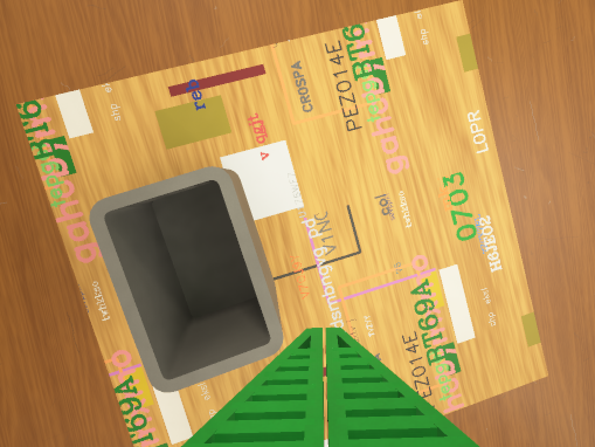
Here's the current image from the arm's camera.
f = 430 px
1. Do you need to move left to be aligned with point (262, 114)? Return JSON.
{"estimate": true}
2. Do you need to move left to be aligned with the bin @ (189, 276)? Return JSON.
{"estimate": true}
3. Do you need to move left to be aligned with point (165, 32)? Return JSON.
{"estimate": true}
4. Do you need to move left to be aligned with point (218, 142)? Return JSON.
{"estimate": true}
